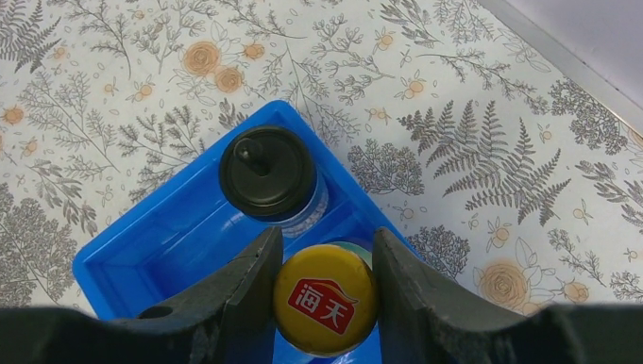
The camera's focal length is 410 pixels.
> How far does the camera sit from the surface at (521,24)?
392 millimeters.
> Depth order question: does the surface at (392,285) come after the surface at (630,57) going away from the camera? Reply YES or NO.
NO.
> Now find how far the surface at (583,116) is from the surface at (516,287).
167 millimeters.
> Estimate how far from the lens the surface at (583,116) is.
361 millimeters.
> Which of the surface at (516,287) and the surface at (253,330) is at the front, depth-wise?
The surface at (253,330).
